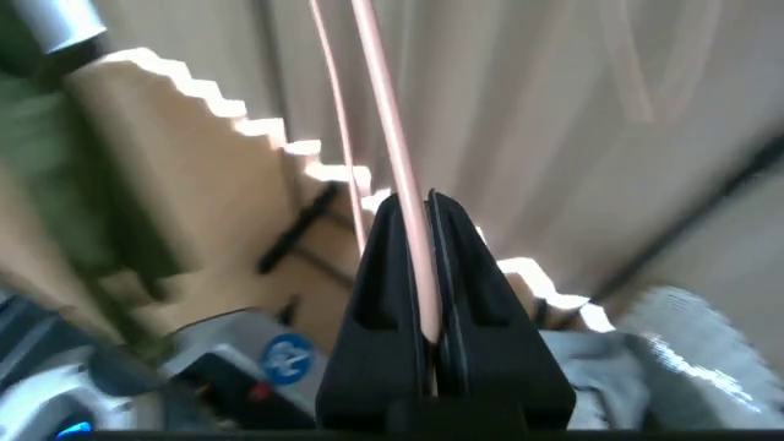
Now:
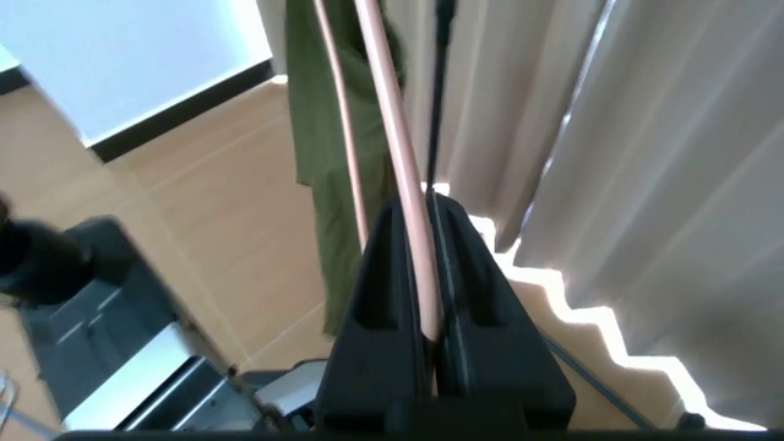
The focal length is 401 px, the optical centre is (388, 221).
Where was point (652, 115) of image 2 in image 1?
[464, 24]
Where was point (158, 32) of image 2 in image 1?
out of view
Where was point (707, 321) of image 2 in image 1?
[544, 210]
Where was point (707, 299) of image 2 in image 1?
[540, 190]
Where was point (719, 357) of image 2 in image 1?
[558, 239]
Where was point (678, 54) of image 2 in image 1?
out of view
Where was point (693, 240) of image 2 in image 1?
[518, 137]
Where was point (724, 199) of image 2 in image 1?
[530, 93]
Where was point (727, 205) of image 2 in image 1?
[533, 98]
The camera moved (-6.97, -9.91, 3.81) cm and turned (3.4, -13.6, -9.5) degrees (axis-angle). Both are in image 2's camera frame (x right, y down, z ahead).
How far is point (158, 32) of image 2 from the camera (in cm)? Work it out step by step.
In image 1: out of view, so can't triangulate
Depth by eye ~ 153.1 cm
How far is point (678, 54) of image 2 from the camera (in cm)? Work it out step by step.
In image 1: out of view, so can't triangulate
Depth by eye ~ 54.1 cm
